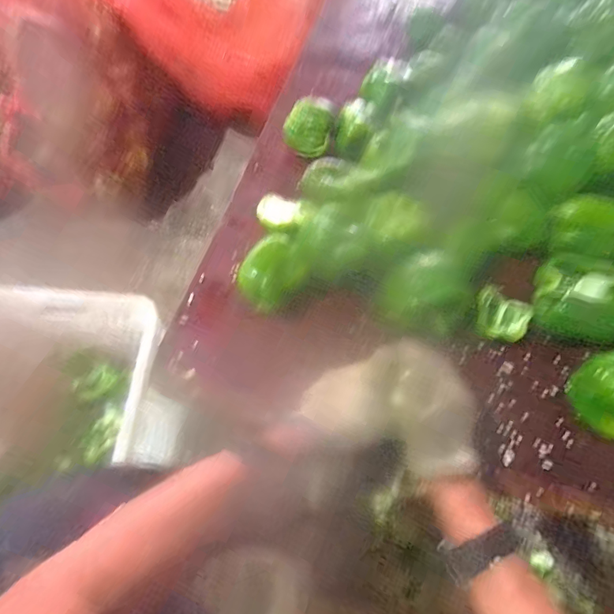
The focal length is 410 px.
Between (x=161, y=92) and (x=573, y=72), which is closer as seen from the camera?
(x=573, y=72)

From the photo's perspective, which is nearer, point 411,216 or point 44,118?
point 411,216

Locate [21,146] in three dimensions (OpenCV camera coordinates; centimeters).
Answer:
(-65.1, -36.6, 94.4)

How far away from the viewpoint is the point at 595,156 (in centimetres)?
49.2

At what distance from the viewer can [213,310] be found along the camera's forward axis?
0.54m

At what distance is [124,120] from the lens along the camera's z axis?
92.1 cm

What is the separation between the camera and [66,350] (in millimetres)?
746

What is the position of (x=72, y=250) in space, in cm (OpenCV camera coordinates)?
(-59.6, -14.4, 105.4)

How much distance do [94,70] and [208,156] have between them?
0.955ft

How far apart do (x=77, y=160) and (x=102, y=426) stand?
23.66 inches

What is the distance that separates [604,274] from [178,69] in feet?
3.09

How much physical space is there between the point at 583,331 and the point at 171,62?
973 millimetres

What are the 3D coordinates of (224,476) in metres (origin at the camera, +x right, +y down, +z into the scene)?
(-0.065, 0.133, 0.326)

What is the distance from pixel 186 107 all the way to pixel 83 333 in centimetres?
58.7

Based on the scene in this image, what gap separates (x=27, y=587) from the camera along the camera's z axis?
0.25 meters

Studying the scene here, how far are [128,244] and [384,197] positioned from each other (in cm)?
67.5

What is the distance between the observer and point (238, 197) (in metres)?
0.62

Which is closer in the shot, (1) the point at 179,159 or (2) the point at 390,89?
(2) the point at 390,89

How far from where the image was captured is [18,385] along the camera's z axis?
711 millimetres

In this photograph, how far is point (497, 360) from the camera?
0.51 metres

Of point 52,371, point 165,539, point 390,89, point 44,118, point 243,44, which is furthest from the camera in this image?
point 243,44

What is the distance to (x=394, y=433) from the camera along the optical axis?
0.41 meters

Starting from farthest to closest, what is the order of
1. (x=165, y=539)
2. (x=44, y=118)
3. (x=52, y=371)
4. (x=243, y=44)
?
1. (x=243, y=44)
2. (x=44, y=118)
3. (x=52, y=371)
4. (x=165, y=539)
